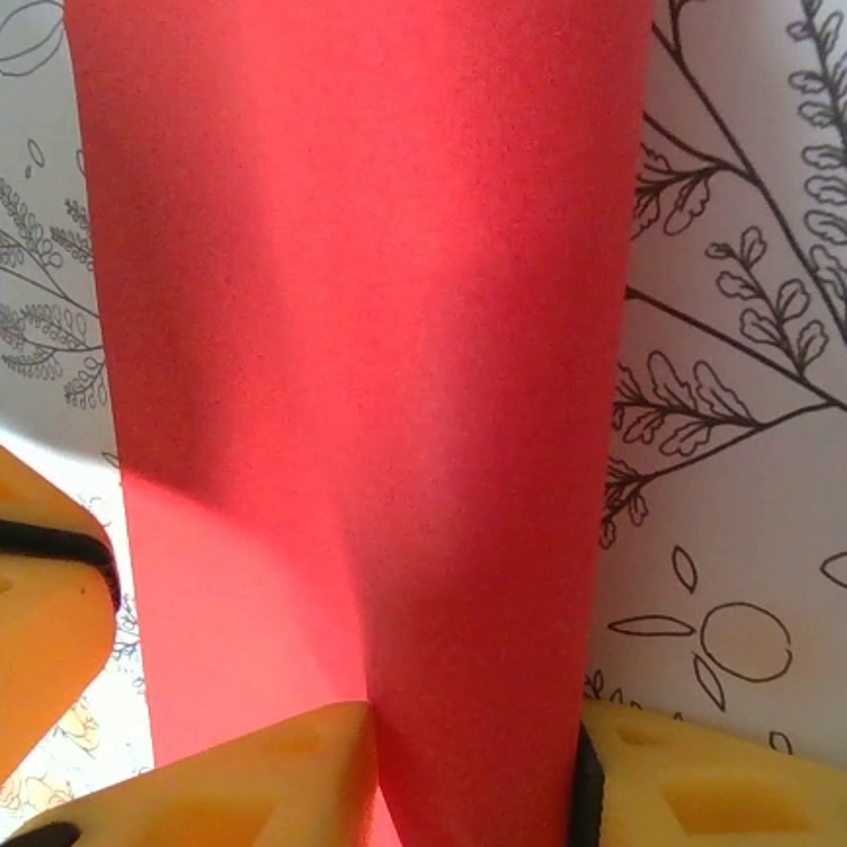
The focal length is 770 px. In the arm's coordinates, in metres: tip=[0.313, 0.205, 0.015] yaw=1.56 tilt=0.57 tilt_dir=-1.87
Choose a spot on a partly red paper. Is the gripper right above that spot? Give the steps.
Partly red paper: pixel (360, 180)
Spot straight below the gripper: (472, 732)
Error right in the image ~ -0.009 m
Error up in the image ~ 0.064 m
Image right, in the arm's axes = (cos(yaw), sin(yaw)) = (cos(1.56), sin(1.56)) = (0.011, 1.000)
Image up, in the arm's axes = (-sin(yaw), cos(yaw)) = (-1.000, 0.011)
Move = error right * image right + error up * image up = -0.009 * (0.011, 1.000) + 0.064 * (-1.000, 0.011) = (-0.064, -0.008) m
New position = tip + move = (0.313, 0.205) + (-0.064, -0.008) = (0.249, 0.197) m
Distance to move = sqrt((-0.064)**2 + (-0.008)**2) = 0.064 m
Lined up (within 0.02 m)? 0.064 >= 0.02, so no
